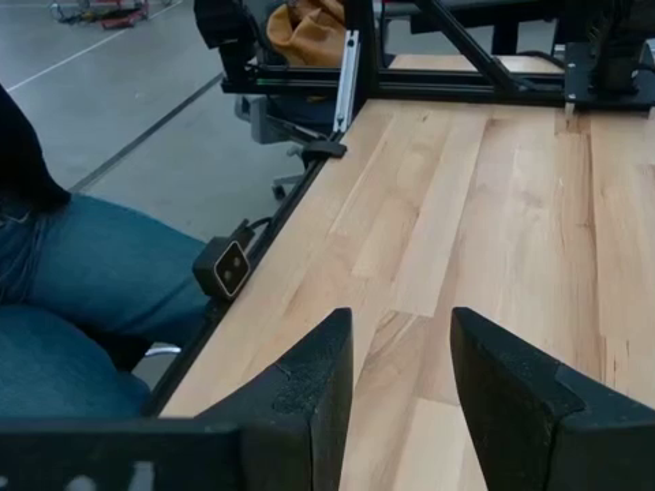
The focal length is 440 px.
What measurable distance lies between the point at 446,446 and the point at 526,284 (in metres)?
0.17

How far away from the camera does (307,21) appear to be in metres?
1.28

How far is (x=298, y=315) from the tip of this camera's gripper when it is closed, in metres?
0.33

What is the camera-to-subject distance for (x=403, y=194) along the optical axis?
0.53 metres

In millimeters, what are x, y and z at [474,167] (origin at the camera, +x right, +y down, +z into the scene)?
(187, -100, 550)

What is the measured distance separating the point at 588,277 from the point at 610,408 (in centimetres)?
39.9

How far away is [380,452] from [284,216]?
0.30m

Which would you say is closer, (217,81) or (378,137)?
(378,137)

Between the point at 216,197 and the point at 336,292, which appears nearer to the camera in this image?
the point at 336,292

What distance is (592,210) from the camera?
0.46 m

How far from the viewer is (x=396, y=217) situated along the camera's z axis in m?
0.51

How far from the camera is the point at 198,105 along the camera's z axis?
9.047 feet

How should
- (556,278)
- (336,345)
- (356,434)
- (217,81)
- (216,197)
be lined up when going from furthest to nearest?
1. (217,81)
2. (216,197)
3. (556,278)
4. (356,434)
5. (336,345)

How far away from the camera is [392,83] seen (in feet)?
2.36

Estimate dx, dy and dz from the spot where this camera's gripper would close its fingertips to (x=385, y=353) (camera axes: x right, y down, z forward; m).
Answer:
(0.031, 0.074, 0.271)

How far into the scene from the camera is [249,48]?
30.48 inches

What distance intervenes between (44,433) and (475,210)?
0.50m

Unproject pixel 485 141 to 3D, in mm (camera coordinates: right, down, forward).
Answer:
(215, -142, 589)

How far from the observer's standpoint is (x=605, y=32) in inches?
21.36

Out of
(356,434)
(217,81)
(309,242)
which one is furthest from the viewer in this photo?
(217,81)

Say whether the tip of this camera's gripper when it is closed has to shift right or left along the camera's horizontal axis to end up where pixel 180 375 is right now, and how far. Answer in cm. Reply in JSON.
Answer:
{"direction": "left", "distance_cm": 14.8}

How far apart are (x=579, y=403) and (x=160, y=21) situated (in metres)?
4.93

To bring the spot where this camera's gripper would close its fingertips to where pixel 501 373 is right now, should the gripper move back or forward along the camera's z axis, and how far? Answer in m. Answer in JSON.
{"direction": "back", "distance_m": 0.034}

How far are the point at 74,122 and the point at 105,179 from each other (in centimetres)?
85.0

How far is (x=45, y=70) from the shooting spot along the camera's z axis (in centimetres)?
364.2

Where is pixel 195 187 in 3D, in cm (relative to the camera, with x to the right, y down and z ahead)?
(-59.6, -26.5, 208.6)

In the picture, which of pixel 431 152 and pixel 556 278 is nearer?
pixel 556 278
